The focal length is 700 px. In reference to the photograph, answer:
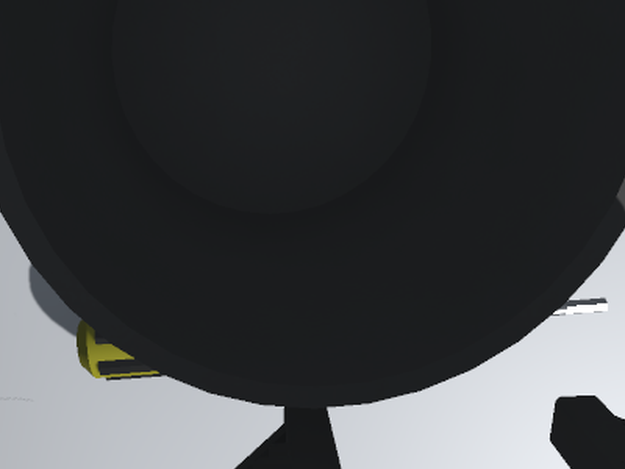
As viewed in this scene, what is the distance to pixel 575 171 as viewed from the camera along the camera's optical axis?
91 mm

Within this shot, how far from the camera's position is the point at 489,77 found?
124 millimetres

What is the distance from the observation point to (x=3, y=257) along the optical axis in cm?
16.1

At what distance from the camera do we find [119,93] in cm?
15.1

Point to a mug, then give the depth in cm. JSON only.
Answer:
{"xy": [328, 119], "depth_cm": 15.8}

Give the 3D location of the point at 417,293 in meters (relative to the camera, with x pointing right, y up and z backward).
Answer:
(0.015, -0.009, -0.103)

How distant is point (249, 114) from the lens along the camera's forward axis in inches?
6.13

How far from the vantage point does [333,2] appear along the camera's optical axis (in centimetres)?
15.2

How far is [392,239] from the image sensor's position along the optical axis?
0.410ft

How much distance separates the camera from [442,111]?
144 mm
